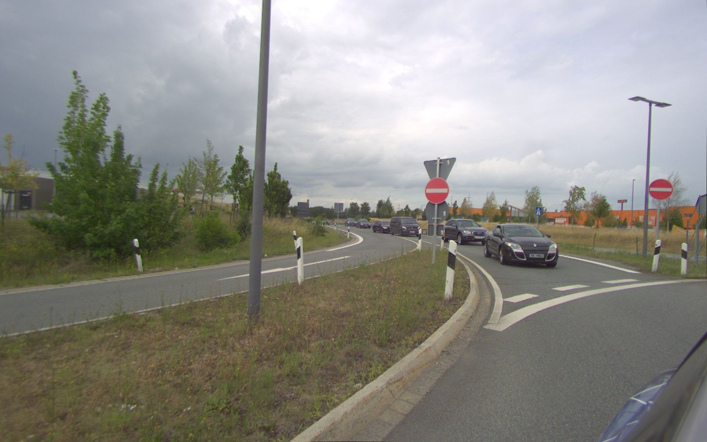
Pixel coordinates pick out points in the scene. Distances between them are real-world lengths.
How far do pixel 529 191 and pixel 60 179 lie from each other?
54.5 meters

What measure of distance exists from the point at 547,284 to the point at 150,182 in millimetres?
15062

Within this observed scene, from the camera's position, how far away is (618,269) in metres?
11.9

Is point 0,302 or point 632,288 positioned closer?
point 0,302

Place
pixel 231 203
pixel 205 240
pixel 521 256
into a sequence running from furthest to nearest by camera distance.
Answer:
pixel 231 203 → pixel 205 240 → pixel 521 256

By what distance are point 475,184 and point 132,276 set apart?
401 inches

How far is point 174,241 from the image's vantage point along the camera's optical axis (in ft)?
58.9

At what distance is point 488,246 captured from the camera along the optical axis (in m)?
15.4

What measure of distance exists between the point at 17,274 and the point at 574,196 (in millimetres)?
50800

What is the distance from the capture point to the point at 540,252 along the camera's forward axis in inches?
469

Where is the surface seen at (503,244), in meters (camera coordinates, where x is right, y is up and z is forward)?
(5.56, -0.96, 13.15)

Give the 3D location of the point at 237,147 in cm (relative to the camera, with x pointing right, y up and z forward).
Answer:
(-937, 555, 3067)

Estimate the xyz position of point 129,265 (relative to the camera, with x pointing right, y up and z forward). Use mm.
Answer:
(-6933, -1490, 11531)

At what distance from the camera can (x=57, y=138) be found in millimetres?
14882

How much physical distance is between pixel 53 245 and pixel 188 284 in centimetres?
775

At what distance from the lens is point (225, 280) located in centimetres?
923

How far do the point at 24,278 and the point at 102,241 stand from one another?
318cm

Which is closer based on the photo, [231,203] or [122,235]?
[122,235]

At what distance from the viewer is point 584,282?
8931 mm

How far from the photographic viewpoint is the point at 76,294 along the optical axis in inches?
303

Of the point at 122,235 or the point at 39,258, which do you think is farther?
the point at 122,235

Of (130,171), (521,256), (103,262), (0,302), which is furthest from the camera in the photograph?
(130,171)

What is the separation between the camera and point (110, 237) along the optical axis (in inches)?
529
